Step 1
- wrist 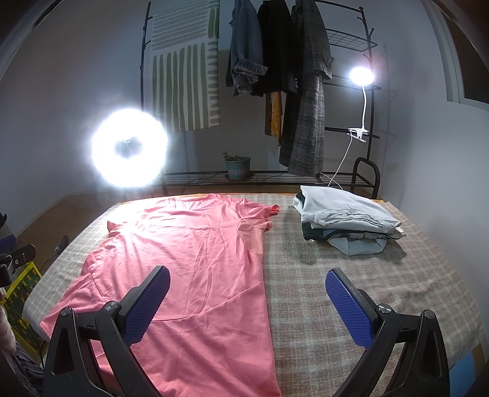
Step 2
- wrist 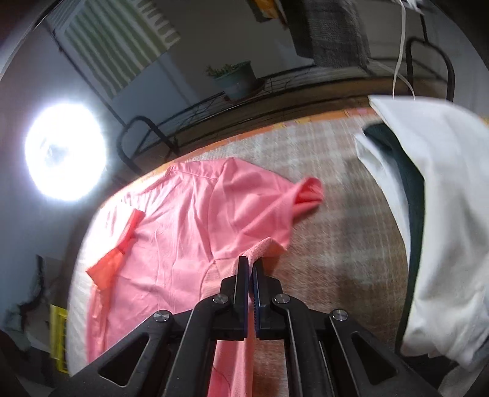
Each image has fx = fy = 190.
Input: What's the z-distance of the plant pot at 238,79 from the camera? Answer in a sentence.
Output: The depth is 519 millimetres.
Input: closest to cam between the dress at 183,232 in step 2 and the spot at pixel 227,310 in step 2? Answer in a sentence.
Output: The spot at pixel 227,310 in step 2 sits closer.
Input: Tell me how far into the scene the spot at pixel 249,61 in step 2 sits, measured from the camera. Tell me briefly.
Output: Maybe 503 millimetres.
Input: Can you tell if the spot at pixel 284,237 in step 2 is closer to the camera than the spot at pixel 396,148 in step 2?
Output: nope
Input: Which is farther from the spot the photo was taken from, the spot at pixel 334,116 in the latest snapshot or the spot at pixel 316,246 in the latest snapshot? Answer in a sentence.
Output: The spot at pixel 334,116 in the latest snapshot, it's more distant.
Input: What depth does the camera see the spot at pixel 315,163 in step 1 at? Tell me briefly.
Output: About 811 millimetres from the camera.
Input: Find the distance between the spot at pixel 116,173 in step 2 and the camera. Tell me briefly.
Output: Somewhere near 469 millimetres.
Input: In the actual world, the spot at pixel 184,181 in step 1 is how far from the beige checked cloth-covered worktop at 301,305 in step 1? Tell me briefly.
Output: Approximately 1068 millimetres.
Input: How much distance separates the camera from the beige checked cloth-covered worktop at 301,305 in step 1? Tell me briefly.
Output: Roughly 260 millimetres from the viewpoint.
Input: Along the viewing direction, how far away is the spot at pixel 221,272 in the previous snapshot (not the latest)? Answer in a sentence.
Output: The spot at pixel 221,272 in the previous snapshot (not the latest) sits about 333 millimetres away.
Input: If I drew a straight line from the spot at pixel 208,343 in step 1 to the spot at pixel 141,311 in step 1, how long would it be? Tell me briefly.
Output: 190 millimetres
